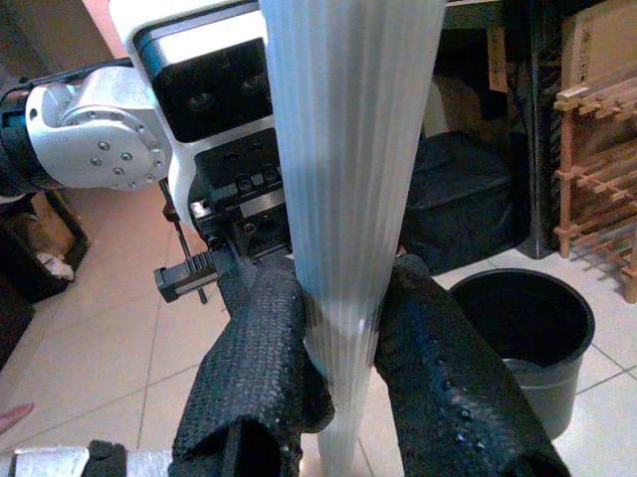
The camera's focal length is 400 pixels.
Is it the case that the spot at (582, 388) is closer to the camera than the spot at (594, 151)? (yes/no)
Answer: yes
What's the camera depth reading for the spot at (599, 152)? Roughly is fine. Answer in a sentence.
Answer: The distance from the camera to the spot at (599, 152) is 100 centimeters.
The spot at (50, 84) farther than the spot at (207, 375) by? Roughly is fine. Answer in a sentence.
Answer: Relative to the camera, the spot at (50, 84) is deeper than the spot at (207, 375) by 17 centimeters.
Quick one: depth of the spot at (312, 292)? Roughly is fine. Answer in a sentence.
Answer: The spot at (312, 292) sits 8 centimeters from the camera.
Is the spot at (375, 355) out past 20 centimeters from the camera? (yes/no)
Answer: no
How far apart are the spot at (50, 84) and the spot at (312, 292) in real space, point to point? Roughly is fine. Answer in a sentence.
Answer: The distance of the spot at (50, 84) from the spot at (312, 292) is about 23 centimeters.
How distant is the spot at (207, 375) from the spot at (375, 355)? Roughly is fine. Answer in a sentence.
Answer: The distance of the spot at (375, 355) from the spot at (207, 375) is about 5 centimeters.
